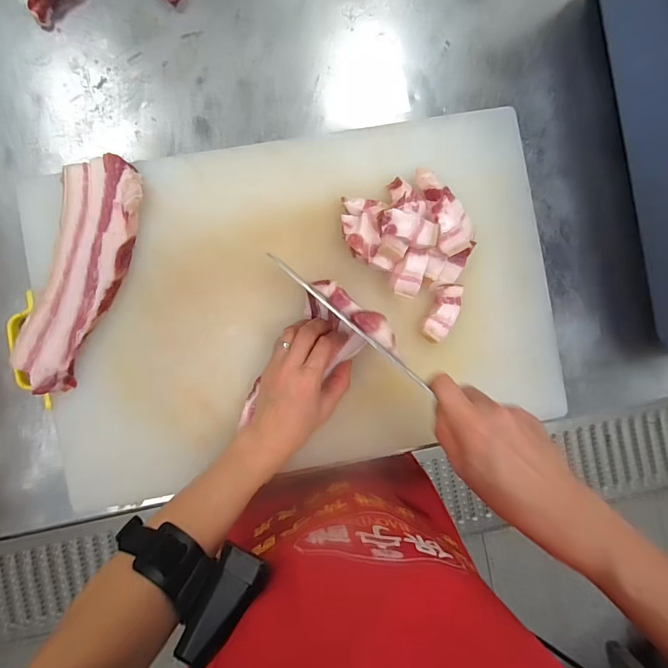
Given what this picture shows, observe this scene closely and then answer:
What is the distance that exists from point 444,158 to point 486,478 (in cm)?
33.3

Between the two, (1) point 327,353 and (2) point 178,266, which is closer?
(1) point 327,353

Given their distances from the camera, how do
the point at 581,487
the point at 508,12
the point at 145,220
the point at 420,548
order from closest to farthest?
the point at 581,487 → the point at 420,548 → the point at 145,220 → the point at 508,12

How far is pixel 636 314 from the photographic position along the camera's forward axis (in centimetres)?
49.2

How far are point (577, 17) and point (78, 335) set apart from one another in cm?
67.3

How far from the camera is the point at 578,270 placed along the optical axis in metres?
0.480

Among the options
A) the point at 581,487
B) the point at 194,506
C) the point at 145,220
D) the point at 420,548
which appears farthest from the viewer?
the point at 145,220

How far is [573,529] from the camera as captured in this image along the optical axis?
0.272m

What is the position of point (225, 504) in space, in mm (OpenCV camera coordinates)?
(-90, 137, 327)

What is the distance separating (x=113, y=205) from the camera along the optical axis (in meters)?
0.374

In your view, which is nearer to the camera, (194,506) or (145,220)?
(194,506)

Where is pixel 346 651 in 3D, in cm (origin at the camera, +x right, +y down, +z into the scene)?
(0.5, 15.8, 21.2)

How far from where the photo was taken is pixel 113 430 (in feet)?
1.361

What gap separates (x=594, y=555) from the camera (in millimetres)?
265

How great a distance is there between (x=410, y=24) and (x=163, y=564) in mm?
586

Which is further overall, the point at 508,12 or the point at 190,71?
the point at 508,12

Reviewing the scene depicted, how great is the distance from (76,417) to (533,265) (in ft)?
1.697

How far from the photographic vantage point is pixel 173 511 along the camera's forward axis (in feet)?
1.045

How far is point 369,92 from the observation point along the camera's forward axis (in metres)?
0.436

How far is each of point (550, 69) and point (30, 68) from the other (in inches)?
23.42

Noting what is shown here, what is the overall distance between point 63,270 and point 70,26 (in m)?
0.283

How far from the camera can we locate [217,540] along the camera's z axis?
1.046ft

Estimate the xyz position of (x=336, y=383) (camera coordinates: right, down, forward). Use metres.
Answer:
(0.001, 0.047, 0.395)
